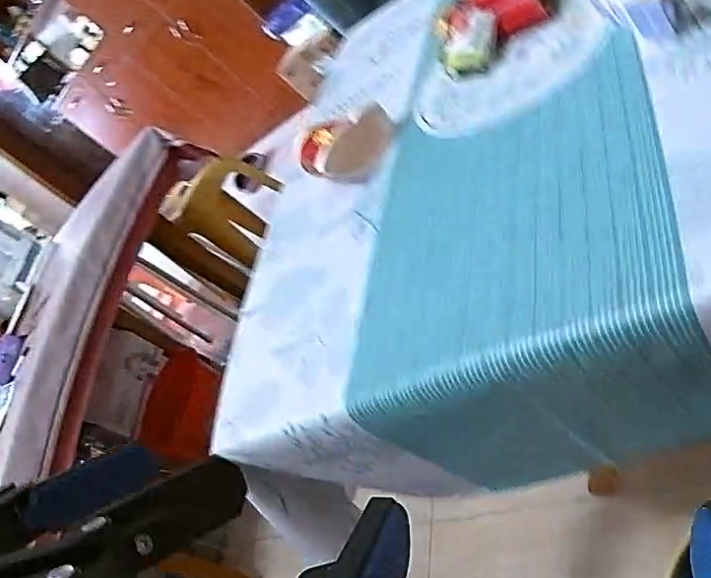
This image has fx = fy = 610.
Give the depth of pixel [120, 178] relative to the camera. Answer in a sentence. I'd estimate 1413 mm.
Is it pixel [262, 430] or pixel [69, 134] that's farther from the camera? Answer in a sentence. I'd go with pixel [69, 134].
Where along the depth axis is pixel [588, 66], counting from the camera? Tell me briefly. 421 mm.
Which is nearest the camera out of pixel [568, 528] and pixel [688, 529]? Answer in a sentence. Pixel [688, 529] is closer to the camera.
If I'm looking through this camera, how far away is pixel [278, 70]? Tell me briefly. Roughly 2833 mm from the viewpoint.
Not the pixel distance, the real one: how far is pixel [688, 529] from pixel [588, 66]? Answer in a sentence. I'd say 705 mm.
Distance of pixel [278, 70] relative to pixel [262, 430]? Tell me briefly. Somewhere around 2656 mm.
Between pixel [120, 178] and pixel [568, 528], how far is it? Tell me briefly. Looks like 1265 mm.
